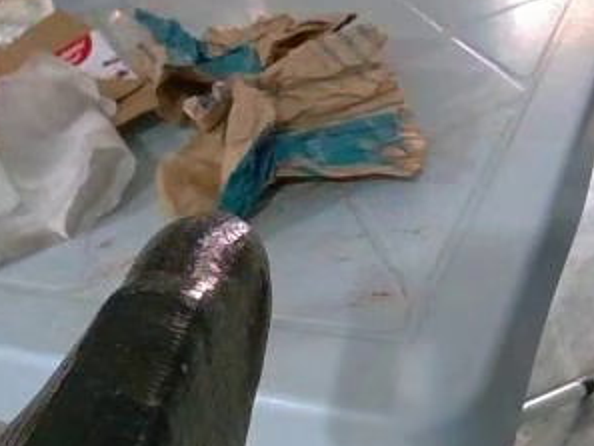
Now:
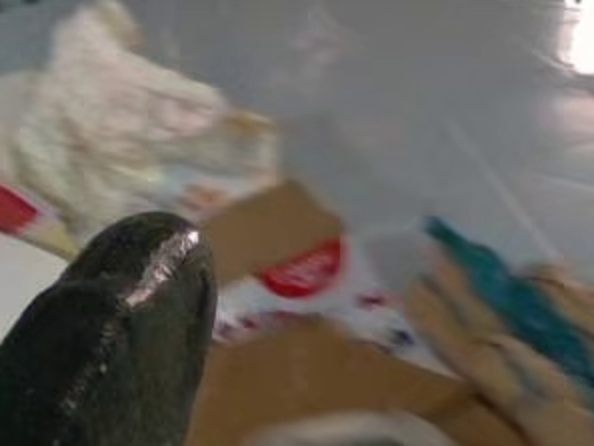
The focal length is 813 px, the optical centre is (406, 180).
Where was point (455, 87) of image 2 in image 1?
out of view
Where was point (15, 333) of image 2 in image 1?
on the gripper
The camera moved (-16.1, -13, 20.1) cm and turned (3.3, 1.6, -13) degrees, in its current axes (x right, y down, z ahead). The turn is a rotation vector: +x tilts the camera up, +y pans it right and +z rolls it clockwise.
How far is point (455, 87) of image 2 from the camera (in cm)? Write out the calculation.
Match in image 1: out of view, so can't triangulate
Depth ~ 57.9 cm
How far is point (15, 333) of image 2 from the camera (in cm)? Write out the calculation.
Match in image 1: it moves with the camera, so can't triangulate
Depth ~ 7.3 cm
